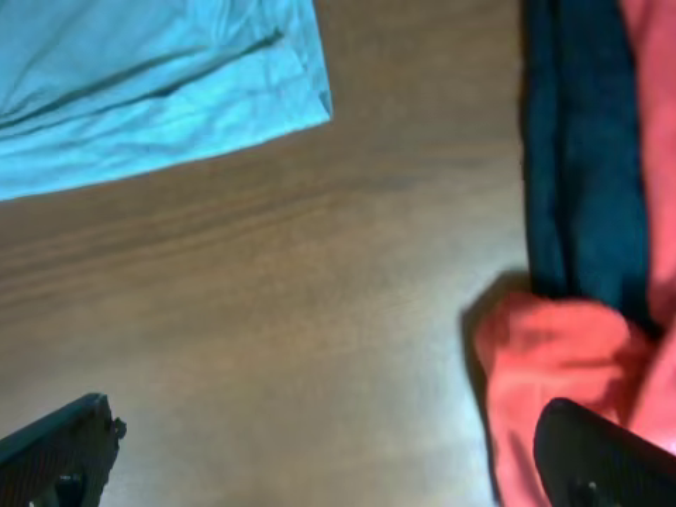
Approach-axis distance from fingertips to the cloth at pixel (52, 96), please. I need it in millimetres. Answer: 216
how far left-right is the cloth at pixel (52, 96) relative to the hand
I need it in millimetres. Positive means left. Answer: +167
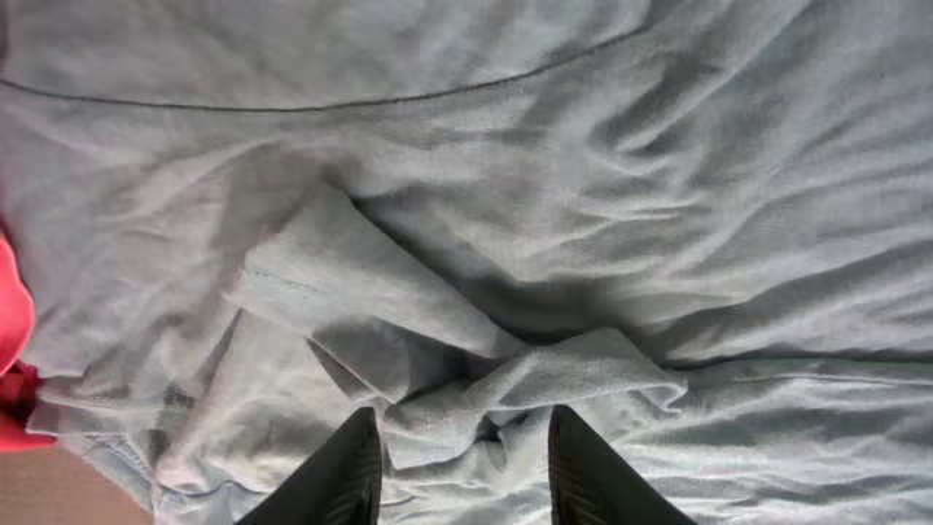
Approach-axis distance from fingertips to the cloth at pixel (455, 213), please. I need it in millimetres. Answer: 54
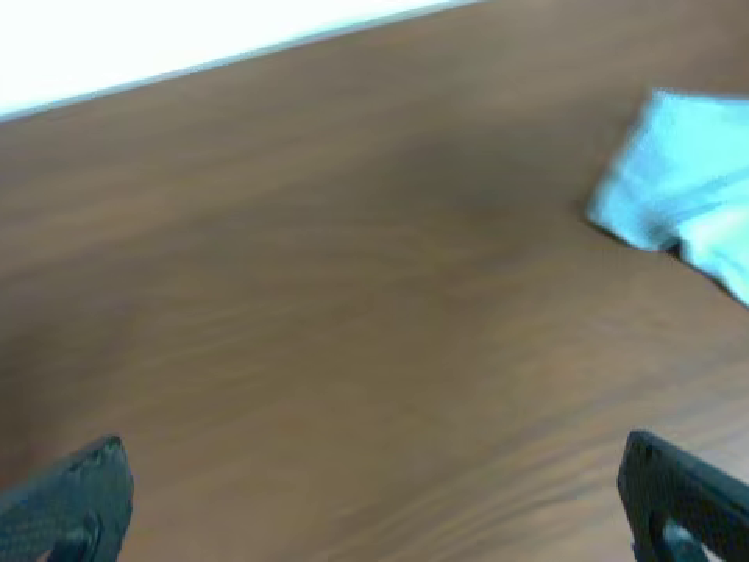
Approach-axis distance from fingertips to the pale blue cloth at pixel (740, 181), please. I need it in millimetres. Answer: 313
